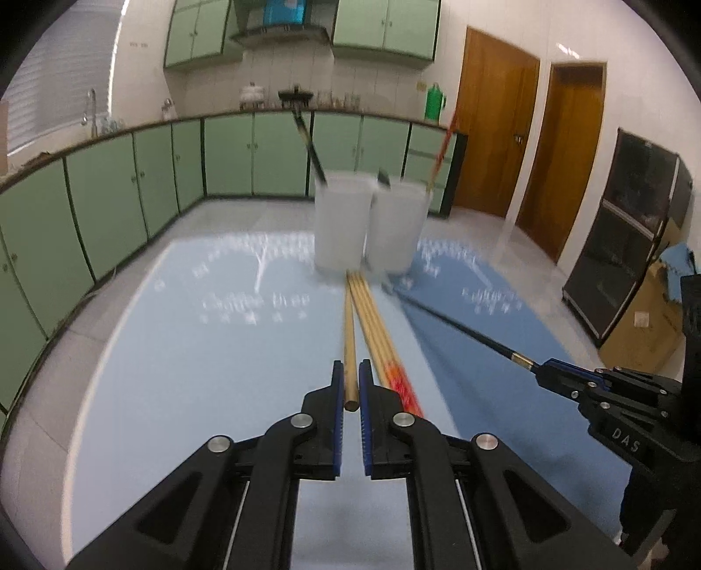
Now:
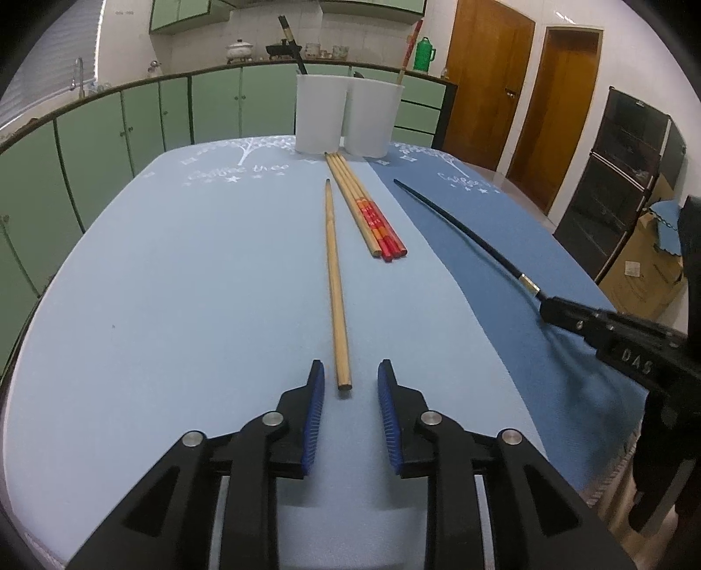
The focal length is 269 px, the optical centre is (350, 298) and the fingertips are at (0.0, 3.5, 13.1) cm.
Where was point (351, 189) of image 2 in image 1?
[377, 341]
